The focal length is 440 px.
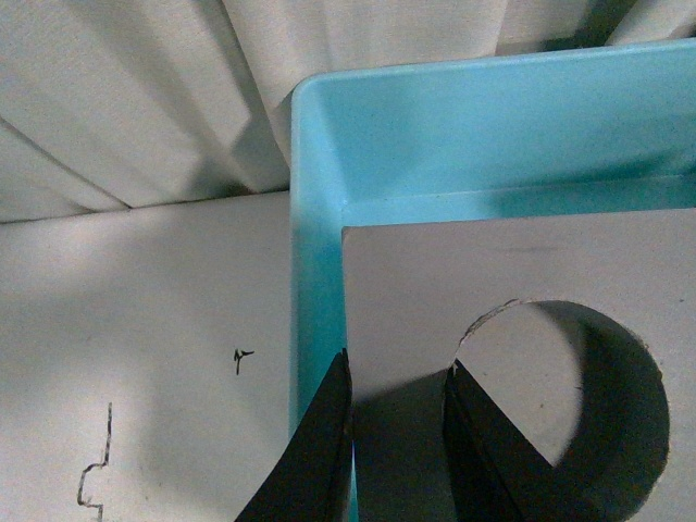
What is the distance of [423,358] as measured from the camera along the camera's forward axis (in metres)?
0.093

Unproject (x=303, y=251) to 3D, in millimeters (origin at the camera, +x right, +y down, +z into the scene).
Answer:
(-19, -7, 190)

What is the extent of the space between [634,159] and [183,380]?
1.053 feet

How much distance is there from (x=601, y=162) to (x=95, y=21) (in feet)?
0.940

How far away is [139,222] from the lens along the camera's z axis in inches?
12.45

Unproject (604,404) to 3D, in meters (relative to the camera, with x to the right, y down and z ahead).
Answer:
(0.061, 0.033, 0.103)

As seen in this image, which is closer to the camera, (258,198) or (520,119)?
(520,119)

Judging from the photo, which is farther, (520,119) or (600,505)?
(520,119)

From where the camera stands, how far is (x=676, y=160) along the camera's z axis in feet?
0.918

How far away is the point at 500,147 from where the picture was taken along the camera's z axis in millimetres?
259

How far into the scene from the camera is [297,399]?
15.7cm

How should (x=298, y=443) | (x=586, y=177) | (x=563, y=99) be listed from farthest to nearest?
1. (x=586, y=177)
2. (x=563, y=99)
3. (x=298, y=443)

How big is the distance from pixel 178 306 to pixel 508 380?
24.1 cm

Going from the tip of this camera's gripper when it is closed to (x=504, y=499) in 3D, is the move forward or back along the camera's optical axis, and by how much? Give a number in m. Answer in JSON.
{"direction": "back", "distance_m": 0.036}

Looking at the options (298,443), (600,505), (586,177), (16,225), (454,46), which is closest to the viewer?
(298,443)

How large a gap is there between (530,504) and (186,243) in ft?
0.947

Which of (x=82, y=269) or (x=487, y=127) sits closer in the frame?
(x=487, y=127)

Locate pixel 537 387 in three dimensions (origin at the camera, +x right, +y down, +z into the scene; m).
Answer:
(0.046, 0.029, 0.104)

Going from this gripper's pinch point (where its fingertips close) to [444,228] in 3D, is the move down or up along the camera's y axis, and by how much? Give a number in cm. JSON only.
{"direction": "up", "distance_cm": 3.0}

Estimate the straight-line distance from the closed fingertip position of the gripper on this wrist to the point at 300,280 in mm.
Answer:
83

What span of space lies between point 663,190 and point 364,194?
0.661 ft

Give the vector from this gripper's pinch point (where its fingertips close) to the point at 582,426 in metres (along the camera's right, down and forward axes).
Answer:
(0.047, 0.017, 0.001)

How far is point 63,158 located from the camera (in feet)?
0.784

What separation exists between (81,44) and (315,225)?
12.3cm

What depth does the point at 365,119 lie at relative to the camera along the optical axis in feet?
0.755

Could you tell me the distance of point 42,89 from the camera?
188mm

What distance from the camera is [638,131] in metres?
0.254
